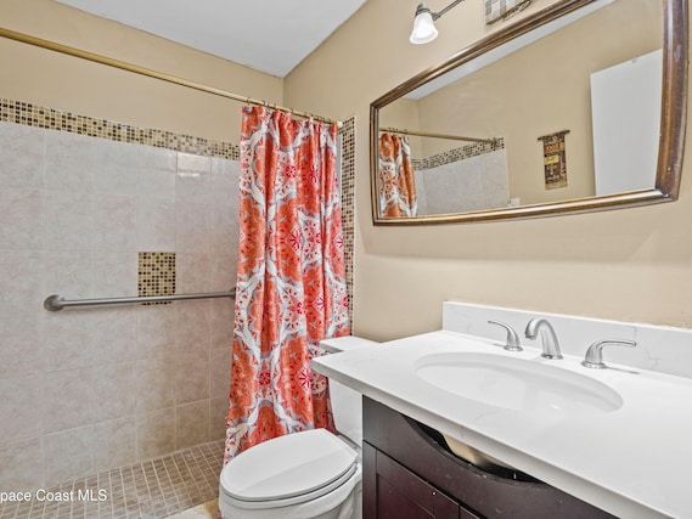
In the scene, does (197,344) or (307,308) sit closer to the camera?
(307,308)

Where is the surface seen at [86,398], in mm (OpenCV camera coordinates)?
(-1320, 705, 1706)

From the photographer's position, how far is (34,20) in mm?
1621

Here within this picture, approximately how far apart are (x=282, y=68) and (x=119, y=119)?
108 cm

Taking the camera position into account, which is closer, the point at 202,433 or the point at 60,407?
the point at 60,407

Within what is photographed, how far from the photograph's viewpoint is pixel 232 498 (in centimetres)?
103

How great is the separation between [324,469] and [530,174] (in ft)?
3.81

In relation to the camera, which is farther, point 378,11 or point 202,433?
point 202,433

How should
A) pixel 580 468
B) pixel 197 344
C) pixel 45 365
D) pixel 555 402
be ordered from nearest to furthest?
pixel 580 468 < pixel 555 402 < pixel 45 365 < pixel 197 344

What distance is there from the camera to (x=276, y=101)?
244 centimetres

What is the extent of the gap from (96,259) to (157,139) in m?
0.74

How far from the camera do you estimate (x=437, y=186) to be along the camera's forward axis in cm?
137

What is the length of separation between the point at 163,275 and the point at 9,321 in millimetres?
674

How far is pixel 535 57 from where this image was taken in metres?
1.08

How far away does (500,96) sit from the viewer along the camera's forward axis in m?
1.17

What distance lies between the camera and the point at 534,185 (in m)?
1.09

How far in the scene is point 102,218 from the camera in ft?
5.69

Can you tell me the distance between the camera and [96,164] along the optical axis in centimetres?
172

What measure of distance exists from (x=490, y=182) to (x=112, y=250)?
5.96ft

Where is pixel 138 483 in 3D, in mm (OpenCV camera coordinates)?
(-1044, 1120, 1692)

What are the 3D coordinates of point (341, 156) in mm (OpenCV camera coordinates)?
(-30, -557, 1868)

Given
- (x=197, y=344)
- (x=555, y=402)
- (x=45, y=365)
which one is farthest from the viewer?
(x=197, y=344)

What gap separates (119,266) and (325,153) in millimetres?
1237
